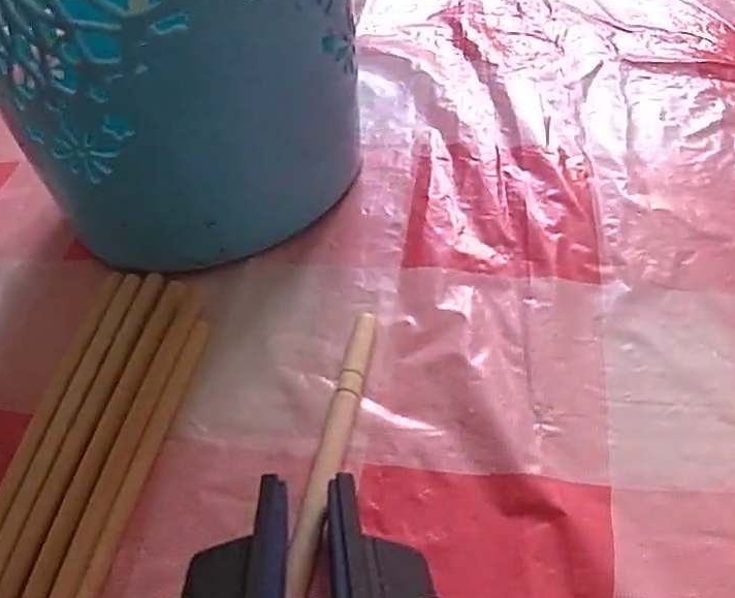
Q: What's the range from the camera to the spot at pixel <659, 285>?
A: About 15.8 centimetres
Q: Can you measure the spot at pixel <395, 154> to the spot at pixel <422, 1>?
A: About 12.0 centimetres
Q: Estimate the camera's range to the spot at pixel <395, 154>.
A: About 20.3 centimetres
